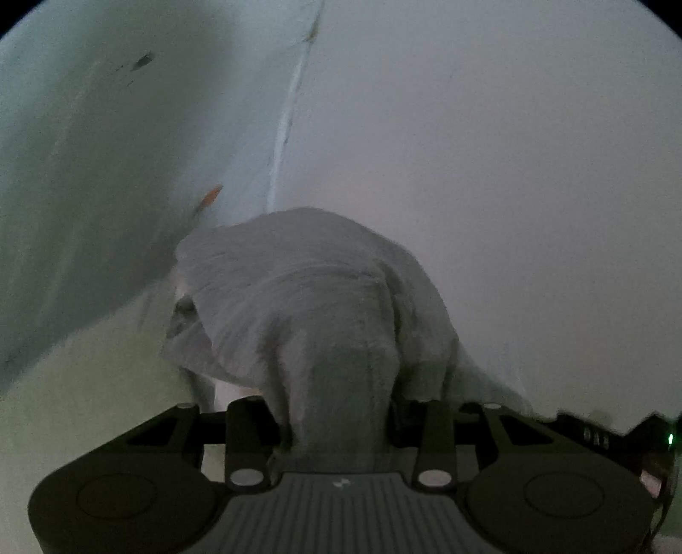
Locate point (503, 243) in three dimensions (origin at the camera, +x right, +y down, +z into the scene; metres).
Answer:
(0.189, -0.077, 0.332)

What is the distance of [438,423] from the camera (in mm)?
83

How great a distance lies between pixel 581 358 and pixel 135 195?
0.612m

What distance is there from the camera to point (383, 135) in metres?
0.376

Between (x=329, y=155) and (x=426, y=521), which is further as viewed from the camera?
(x=329, y=155)

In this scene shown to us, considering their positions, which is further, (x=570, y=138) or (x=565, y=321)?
(x=565, y=321)

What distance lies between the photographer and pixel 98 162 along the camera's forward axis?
0.265 meters

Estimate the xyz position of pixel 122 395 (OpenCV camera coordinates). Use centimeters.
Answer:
(-31.2, 12.3, 36.5)

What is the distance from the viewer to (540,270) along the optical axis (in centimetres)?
31.2

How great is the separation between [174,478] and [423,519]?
0.051 meters

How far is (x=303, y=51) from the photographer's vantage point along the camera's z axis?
0.381m

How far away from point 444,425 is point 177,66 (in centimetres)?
43.4

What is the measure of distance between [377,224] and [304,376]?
369mm

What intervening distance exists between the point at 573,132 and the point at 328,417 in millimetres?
359

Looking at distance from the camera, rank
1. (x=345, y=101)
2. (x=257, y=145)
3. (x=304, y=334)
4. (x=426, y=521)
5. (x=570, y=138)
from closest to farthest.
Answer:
(x=426, y=521)
(x=304, y=334)
(x=570, y=138)
(x=345, y=101)
(x=257, y=145)

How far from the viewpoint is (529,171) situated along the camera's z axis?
28.1cm

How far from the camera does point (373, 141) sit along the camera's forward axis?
387mm

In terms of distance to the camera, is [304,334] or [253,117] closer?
[304,334]

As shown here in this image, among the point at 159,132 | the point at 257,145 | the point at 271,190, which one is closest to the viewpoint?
the point at 159,132

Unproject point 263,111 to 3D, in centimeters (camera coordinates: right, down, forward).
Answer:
(-12.0, -30.7, 41.3)

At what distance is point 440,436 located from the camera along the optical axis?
0.076 m

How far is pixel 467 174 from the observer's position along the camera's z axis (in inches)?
12.98

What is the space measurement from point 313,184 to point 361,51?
22.5 centimetres
